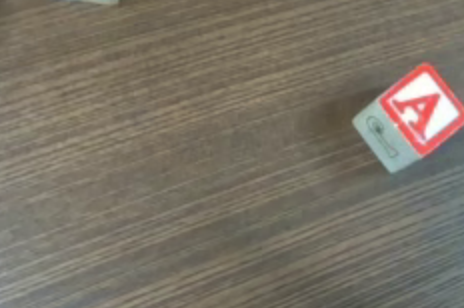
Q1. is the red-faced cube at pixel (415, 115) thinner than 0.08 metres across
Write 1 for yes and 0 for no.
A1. 1

